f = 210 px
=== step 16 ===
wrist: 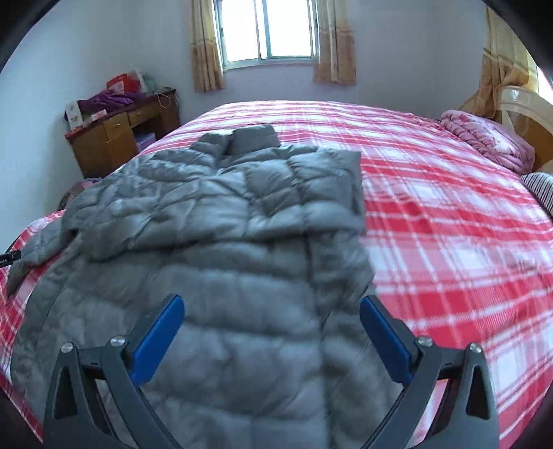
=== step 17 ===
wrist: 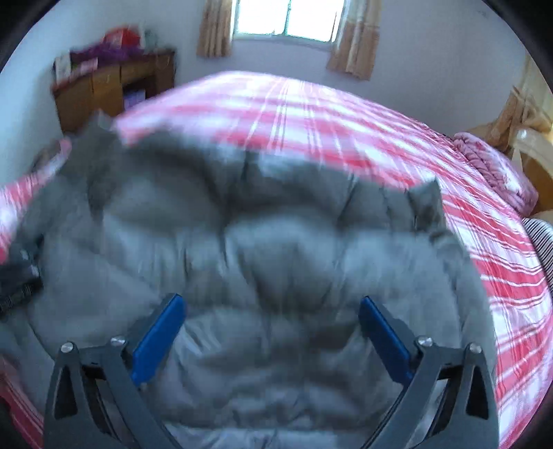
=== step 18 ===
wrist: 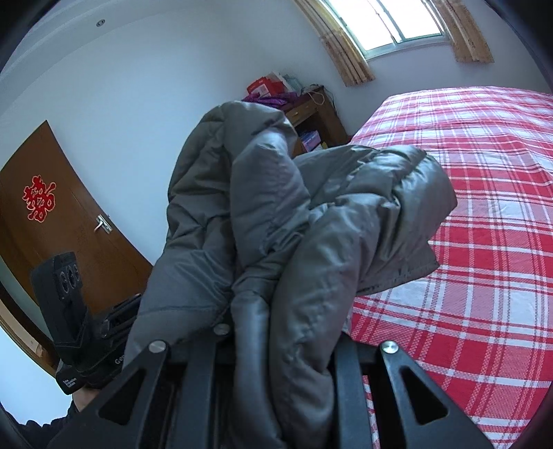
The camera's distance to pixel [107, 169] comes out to 1.245 m.
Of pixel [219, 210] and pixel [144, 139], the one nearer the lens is pixel [219, 210].
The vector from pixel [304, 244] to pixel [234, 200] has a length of 0.042 m.
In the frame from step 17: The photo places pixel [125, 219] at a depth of 0.132 m.
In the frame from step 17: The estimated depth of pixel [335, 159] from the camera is 0.301 m.
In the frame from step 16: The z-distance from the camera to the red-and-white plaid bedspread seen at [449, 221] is 0.232 m.
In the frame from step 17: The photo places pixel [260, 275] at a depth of 0.128 m.
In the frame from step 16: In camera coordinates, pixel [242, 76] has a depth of 1.641 m.
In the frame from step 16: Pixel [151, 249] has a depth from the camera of 0.223 m.
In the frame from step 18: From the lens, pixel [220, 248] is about 0.116 m away.
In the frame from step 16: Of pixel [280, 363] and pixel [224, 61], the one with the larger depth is pixel [224, 61].
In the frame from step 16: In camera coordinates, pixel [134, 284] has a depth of 0.191 m.
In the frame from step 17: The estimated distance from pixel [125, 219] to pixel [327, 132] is 0.389 m.
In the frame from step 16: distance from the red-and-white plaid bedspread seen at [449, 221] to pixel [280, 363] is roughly 0.304 m
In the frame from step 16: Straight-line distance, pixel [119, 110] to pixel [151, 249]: 1.737 m.
